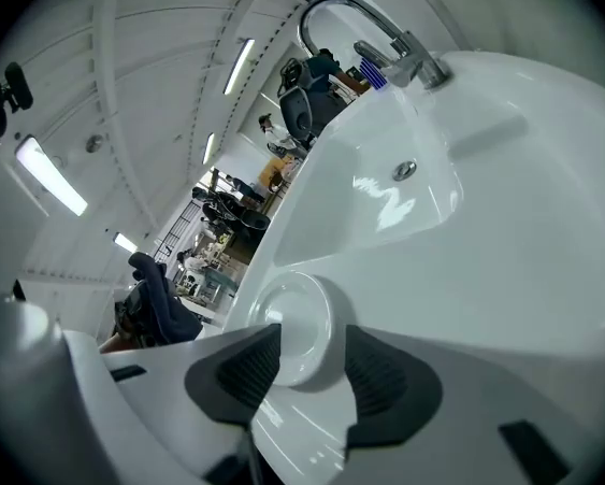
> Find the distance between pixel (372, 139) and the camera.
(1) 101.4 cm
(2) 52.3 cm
2
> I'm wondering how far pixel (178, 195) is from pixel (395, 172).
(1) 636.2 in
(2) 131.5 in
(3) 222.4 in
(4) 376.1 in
3
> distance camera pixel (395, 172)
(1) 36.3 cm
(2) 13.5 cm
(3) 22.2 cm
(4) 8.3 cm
1
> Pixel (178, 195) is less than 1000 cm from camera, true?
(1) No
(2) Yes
2
